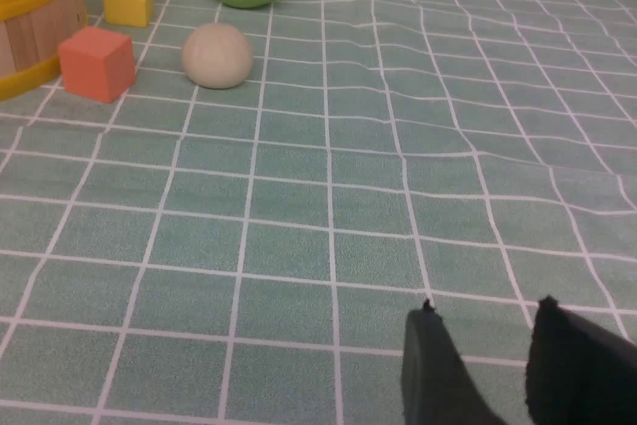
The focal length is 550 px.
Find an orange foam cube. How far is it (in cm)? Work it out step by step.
Position in the image: (97, 62)
Endpoints: (60, 65), (135, 65)
Size in the image = 135 - 60 = 75 px
True size ≈ 5.2 cm
Depth = focal length * true size / size in the image = 550 * 5.2 / 75 = 38.1 cm
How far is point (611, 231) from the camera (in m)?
0.312
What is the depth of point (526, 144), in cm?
38.1
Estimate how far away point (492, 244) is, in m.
0.300
